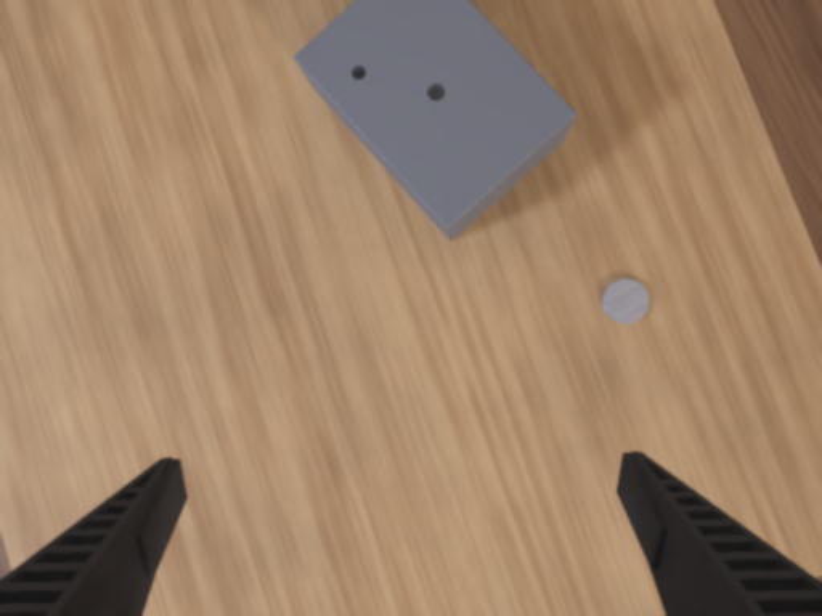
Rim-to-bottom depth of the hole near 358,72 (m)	0.005
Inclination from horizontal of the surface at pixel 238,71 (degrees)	0
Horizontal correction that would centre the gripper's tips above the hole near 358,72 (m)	0.136
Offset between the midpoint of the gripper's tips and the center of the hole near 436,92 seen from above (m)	0.125
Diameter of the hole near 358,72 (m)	0.006
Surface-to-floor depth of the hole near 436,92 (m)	0.004
